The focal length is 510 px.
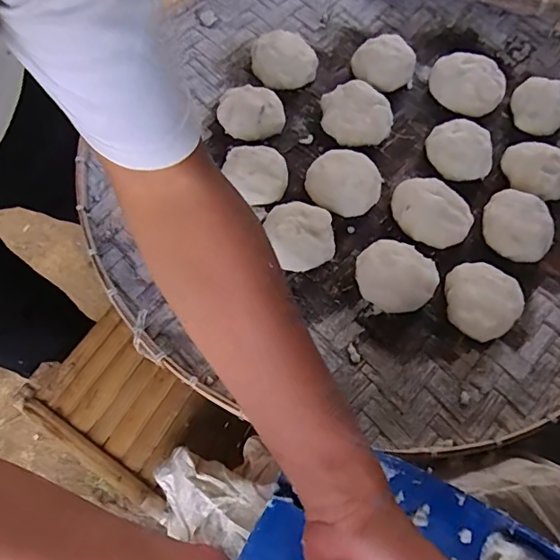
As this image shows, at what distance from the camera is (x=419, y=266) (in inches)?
20.90

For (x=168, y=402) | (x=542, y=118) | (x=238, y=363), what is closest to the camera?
(x=238, y=363)

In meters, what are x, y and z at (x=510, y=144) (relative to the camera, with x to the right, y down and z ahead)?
(0.301, -0.178, 0.663)

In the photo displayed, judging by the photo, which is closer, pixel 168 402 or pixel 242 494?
pixel 242 494

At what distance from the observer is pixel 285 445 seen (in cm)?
32.6

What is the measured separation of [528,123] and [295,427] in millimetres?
541

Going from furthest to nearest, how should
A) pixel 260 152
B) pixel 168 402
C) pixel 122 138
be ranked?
1. pixel 168 402
2. pixel 260 152
3. pixel 122 138

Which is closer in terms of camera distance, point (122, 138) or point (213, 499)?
point (122, 138)

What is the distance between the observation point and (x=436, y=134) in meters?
0.623

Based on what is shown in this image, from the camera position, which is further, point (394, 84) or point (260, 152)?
point (394, 84)

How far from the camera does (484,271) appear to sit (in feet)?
1.828

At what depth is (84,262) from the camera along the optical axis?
4.141 ft

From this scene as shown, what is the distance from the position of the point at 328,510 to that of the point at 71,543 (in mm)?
157

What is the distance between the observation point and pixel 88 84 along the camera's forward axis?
0.869 ft

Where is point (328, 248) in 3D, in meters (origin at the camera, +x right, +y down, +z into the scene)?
(0.053, -0.035, 0.558)

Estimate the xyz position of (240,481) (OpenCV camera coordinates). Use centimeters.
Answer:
(-4.1, 20.8, 52.2)

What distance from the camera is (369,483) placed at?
0.311 m

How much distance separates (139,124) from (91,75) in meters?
0.035

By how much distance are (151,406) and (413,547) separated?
0.529 metres

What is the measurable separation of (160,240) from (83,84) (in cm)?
10.9

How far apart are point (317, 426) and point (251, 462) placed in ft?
0.821

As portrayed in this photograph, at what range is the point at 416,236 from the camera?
1.908ft

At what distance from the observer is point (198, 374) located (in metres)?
0.518
